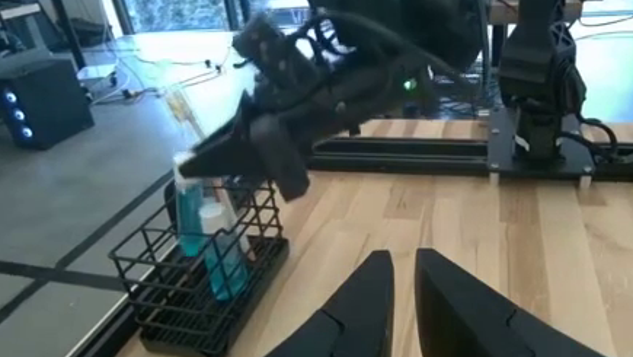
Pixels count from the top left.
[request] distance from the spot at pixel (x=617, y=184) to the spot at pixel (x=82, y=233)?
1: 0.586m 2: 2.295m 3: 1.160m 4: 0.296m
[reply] 2: 2.295m
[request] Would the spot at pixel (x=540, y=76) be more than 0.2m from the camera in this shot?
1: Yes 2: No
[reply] 1: Yes
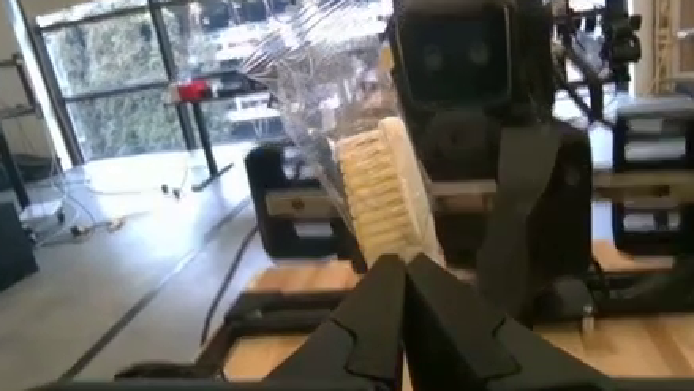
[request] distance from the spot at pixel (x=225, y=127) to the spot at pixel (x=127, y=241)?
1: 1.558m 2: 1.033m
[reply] 1: 1.558m
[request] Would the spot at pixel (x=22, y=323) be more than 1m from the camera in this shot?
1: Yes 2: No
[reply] 1: Yes
